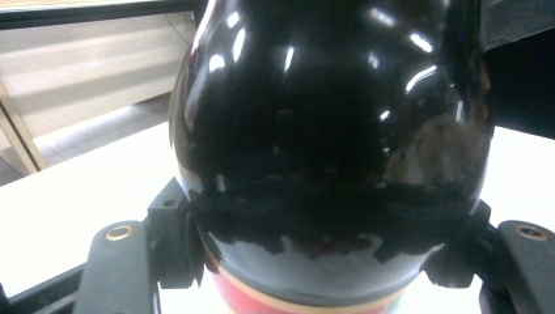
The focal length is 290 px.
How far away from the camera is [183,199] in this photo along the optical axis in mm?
82

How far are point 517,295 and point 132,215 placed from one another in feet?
0.85

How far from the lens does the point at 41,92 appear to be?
3.716 feet

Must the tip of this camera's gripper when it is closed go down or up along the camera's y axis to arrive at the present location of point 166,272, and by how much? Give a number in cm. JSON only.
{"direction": "down", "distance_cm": 2.4}

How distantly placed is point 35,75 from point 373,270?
1.46 metres

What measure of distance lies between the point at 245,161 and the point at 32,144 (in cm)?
149.1

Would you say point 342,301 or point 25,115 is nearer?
point 342,301

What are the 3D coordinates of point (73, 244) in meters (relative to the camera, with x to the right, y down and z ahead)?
(-0.158, 0.067, 0.218)

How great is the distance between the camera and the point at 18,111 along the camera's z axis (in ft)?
3.60

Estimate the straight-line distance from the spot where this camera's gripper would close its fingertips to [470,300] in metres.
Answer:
0.17

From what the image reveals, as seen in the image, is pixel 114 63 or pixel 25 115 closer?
pixel 25 115

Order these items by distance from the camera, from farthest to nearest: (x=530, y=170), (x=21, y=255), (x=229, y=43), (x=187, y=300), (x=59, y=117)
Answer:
(x=59, y=117) → (x=530, y=170) → (x=21, y=255) → (x=187, y=300) → (x=229, y=43)

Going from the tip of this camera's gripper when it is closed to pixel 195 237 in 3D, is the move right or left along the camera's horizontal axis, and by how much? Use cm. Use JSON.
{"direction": "left", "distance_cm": 3.4}

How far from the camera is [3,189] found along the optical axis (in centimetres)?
29.5

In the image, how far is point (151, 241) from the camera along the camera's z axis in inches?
2.85

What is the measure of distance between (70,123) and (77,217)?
128.6 cm

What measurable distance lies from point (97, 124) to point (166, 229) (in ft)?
6.10

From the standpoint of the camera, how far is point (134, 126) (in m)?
1.65

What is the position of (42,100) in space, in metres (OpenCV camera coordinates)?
(-0.956, -0.232, 1.144)

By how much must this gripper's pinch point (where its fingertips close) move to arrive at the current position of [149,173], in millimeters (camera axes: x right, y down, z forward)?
(-143, 9, 182)

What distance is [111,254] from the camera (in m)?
0.06

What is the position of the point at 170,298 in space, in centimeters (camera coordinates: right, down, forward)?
(-7.0, 9.3, 18.5)

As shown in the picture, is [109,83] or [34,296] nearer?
[34,296]

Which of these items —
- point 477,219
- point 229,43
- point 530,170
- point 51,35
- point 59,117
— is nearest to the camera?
point 229,43

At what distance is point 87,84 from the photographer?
126.0 centimetres

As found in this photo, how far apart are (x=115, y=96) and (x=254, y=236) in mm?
1580

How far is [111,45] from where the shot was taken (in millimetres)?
1288
